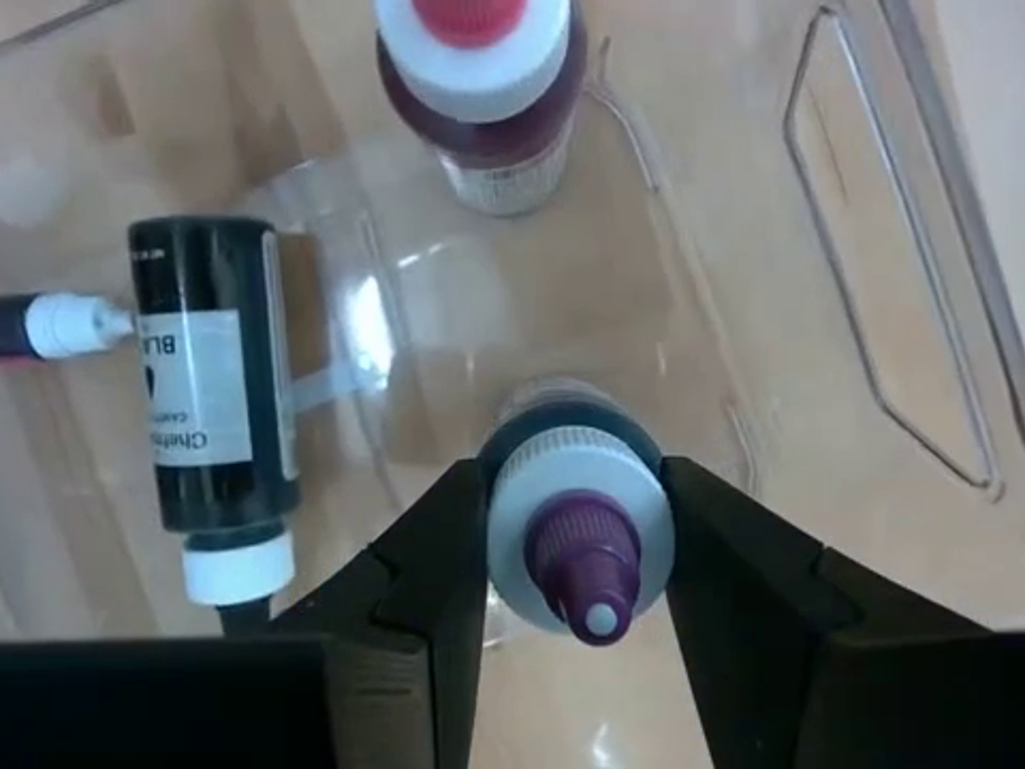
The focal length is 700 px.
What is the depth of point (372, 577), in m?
0.068
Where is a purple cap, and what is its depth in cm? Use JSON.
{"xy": [575, 532], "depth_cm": 8.8}
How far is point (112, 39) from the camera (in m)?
0.196
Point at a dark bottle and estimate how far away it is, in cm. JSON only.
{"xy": [210, 406], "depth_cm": 16.6}
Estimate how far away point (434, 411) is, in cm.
20.3
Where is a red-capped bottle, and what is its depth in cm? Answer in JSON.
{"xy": [475, 77], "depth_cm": 9.6}
